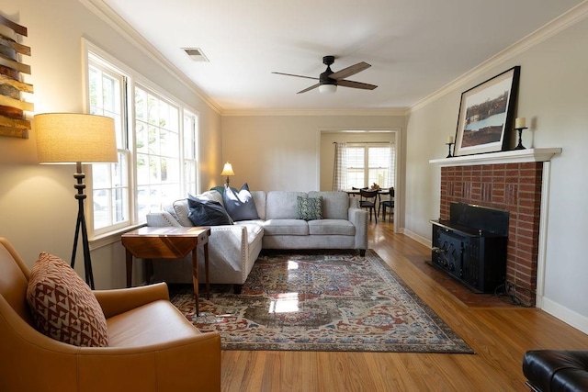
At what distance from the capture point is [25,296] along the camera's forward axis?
1.20m

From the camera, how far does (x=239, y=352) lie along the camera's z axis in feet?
6.93

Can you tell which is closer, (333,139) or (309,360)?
(309,360)

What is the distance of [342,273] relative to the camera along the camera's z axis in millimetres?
3785

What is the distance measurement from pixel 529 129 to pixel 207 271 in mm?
3323

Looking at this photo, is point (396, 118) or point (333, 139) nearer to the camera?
point (396, 118)

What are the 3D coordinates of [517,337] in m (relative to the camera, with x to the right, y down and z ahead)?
(1.63, 1.03, 2.31)

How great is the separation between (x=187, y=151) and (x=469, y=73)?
3969mm

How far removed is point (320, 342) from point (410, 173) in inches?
181

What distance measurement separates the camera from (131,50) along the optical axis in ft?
9.68

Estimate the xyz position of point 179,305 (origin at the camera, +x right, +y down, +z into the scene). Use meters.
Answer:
(-1.02, 0.98, 2.84)

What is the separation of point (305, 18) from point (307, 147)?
385 centimetres

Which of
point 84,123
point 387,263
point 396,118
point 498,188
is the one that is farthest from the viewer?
point 396,118

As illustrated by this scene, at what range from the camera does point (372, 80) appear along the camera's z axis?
14.3ft

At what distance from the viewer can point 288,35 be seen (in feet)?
9.66

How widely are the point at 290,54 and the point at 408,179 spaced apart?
375cm

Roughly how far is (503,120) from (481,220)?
108 cm

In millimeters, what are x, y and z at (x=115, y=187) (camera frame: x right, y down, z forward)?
(-1558, -72, 2770)

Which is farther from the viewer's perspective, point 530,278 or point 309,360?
point 530,278

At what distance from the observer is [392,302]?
9.56ft

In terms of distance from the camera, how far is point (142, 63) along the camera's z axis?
317 cm

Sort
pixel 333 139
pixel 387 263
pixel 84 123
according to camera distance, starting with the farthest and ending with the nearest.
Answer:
pixel 333 139
pixel 387 263
pixel 84 123

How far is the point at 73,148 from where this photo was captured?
68.2 inches
